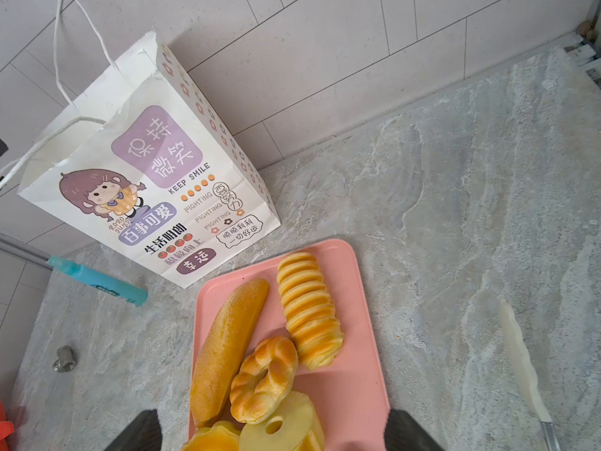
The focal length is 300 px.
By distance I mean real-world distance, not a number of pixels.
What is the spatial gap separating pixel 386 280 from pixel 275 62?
332 mm

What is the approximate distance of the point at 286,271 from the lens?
0.40m

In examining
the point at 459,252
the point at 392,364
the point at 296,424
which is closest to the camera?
the point at 296,424

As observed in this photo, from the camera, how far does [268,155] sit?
1.934 feet

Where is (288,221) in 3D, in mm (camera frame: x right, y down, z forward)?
(-23, -3, 494)

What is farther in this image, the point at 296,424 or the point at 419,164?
the point at 419,164

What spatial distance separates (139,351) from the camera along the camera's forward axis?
1.591 ft

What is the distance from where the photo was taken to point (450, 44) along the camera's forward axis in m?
0.47

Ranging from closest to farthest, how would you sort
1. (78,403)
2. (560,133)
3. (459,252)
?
(459,252)
(560,133)
(78,403)

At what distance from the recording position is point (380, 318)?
365mm

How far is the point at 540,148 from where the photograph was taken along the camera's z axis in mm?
395

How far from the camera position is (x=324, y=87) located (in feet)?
1.64

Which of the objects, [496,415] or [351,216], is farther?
[351,216]

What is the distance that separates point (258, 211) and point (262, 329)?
164 millimetres

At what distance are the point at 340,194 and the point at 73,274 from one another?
440 millimetres

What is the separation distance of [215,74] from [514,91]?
41.3 centimetres

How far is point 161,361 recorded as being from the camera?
458 millimetres

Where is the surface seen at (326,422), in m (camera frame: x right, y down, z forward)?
(0.029, 0.212, 0.327)

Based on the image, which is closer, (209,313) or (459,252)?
(459,252)

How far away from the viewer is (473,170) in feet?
1.36

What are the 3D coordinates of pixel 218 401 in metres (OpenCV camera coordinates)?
(-0.105, 0.209, 0.351)

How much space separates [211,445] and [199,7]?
0.50m

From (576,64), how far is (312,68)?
1.076ft
